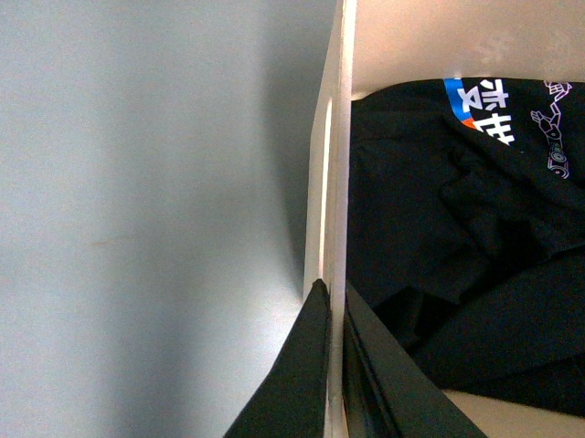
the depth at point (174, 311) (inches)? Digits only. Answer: 13.7
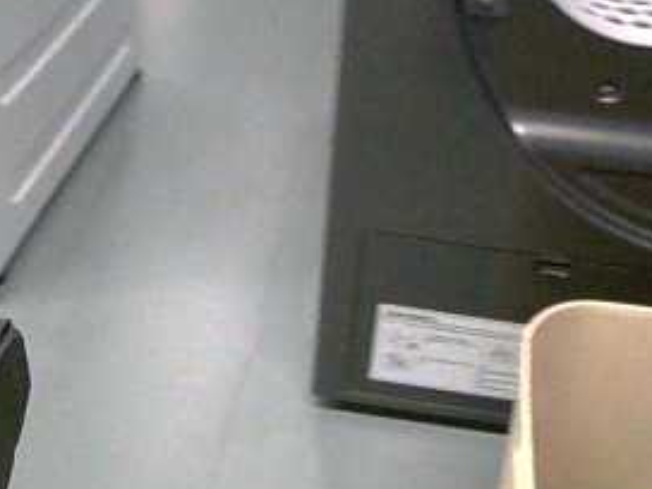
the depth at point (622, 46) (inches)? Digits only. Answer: 23.8
